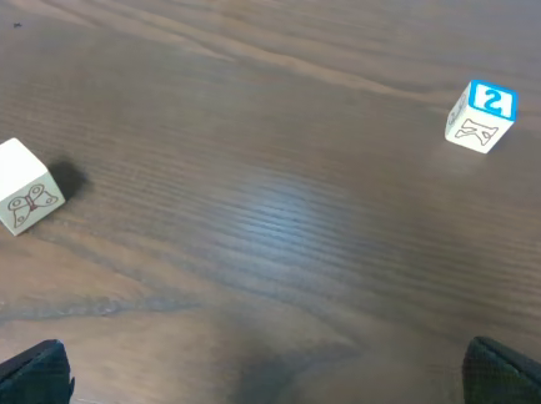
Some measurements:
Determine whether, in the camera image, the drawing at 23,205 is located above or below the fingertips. above
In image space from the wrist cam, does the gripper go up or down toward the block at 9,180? up
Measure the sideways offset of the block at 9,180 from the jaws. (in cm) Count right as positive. -11.9
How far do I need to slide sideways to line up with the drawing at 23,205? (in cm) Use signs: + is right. -11.6
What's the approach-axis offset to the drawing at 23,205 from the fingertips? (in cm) 11.0
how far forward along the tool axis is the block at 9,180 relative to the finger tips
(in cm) 10.9
